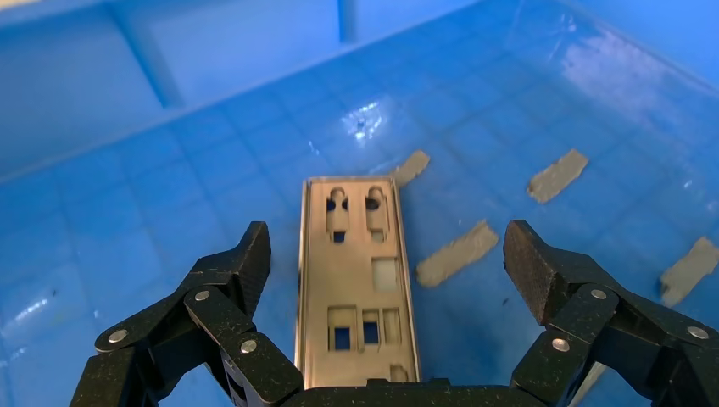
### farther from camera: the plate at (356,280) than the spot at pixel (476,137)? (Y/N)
N.

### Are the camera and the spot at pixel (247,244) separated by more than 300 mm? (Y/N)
N.

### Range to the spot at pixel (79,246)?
164 mm.

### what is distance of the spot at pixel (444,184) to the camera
190 mm.

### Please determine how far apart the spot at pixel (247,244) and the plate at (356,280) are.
47 mm.

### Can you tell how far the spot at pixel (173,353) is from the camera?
97 mm.

